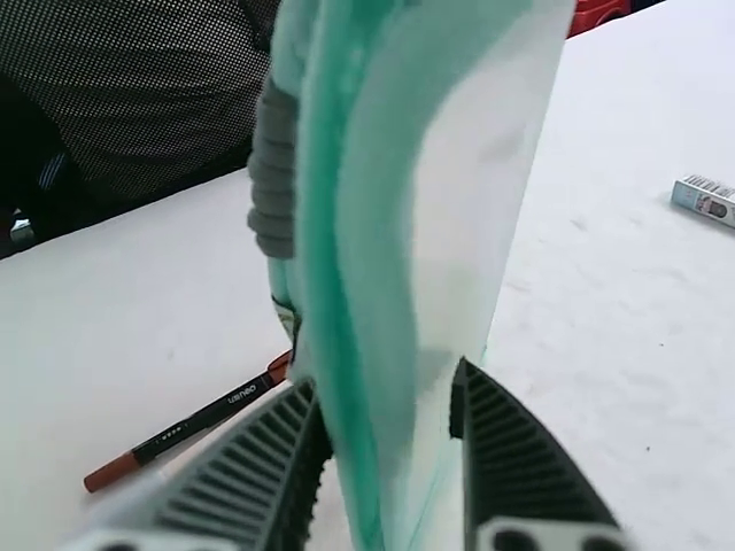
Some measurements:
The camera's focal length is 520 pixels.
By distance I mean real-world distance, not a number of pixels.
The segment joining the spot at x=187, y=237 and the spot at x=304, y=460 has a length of 35.0 cm.
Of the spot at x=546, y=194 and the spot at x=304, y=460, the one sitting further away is the spot at x=546, y=194.
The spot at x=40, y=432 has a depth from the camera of 29.3 cm.
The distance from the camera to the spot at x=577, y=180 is 38.0 cm.
